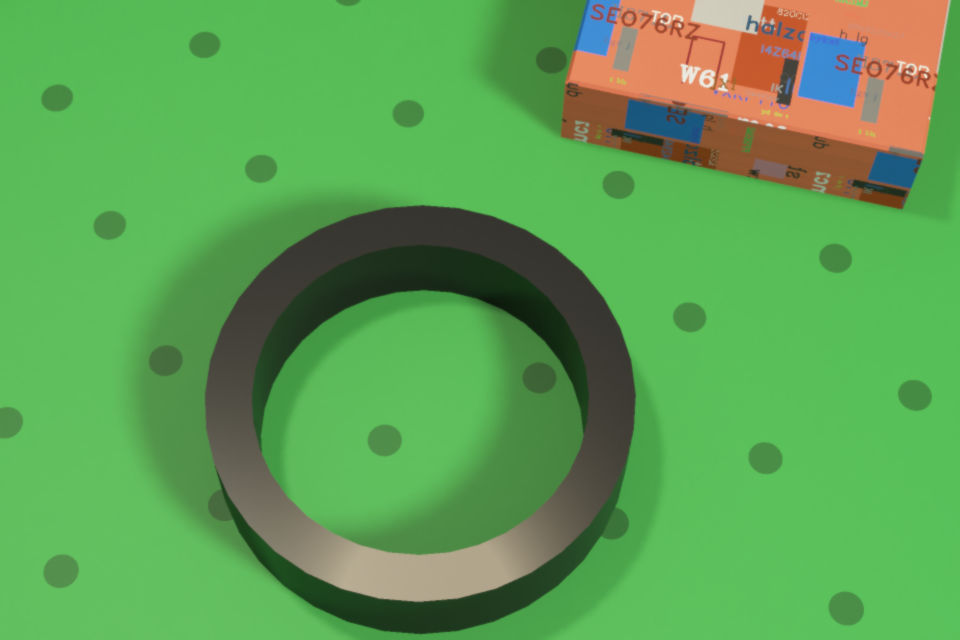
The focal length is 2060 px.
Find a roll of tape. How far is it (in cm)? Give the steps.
Pixel: (408, 265)
Opposite edges: (216, 470), (631, 366)
Apparent span = √((631 - 216)² + (470 - 366)²) = 428 px
Actual span ≈ 9.6 cm
Depth = focal length · actual span / apparent span = 2060 · 9.6 / 428 = 46.2 cm
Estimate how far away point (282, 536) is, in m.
0.450
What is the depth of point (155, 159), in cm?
51.8
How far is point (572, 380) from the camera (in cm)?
49.1
